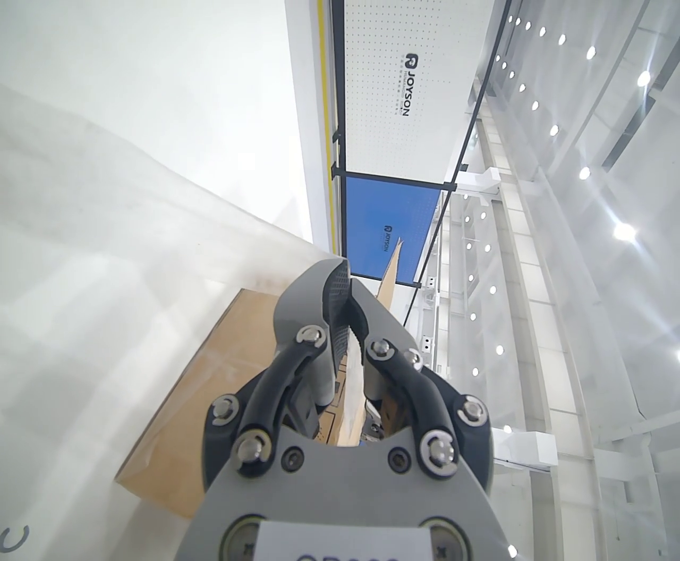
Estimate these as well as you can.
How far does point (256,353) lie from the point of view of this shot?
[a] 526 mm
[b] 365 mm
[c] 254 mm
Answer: [c] 254 mm
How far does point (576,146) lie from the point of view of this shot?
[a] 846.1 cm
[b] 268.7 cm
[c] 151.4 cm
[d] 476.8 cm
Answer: [d] 476.8 cm
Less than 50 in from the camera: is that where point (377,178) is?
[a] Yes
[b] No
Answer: [b] No
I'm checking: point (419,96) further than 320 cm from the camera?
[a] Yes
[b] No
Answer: [b] No
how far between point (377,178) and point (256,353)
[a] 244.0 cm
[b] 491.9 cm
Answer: [a] 244.0 cm
